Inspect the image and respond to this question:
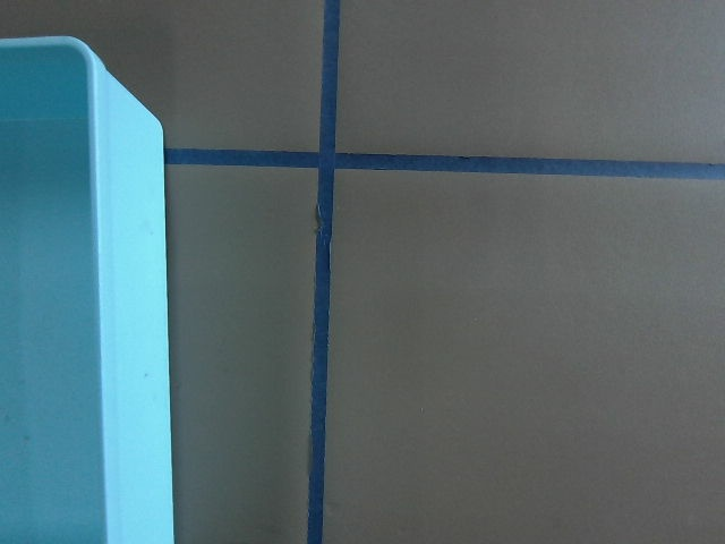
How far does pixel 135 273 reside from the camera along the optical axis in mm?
282

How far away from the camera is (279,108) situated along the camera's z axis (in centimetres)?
34.0

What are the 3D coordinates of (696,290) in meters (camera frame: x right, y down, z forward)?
(0.216, 0.013, 0.341)

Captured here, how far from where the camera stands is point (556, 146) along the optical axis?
339 millimetres

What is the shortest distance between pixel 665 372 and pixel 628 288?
0.06 metres

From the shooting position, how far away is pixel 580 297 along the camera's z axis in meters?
0.34

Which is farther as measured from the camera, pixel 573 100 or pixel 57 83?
pixel 573 100

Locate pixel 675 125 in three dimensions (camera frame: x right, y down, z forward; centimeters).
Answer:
(20.1, -9.4, 33.7)

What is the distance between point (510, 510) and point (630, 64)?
30.1 centimetres

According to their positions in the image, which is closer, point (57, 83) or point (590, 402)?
point (57, 83)

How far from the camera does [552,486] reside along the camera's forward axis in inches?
13.61

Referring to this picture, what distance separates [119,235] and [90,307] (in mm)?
107

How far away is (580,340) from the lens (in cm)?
34.3

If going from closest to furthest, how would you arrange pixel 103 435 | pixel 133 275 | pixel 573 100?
pixel 103 435
pixel 133 275
pixel 573 100

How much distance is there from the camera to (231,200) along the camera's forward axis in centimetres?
34.2

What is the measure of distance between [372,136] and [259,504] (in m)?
0.25

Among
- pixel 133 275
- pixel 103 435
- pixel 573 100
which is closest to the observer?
pixel 103 435

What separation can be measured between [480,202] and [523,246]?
40mm

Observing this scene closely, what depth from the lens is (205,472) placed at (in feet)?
1.14

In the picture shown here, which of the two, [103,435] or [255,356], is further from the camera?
[255,356]

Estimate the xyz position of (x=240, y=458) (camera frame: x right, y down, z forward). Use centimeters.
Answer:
(-8.2, 12.5, 34.8)

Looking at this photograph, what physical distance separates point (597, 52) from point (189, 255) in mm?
295

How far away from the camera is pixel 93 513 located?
1.138 feet
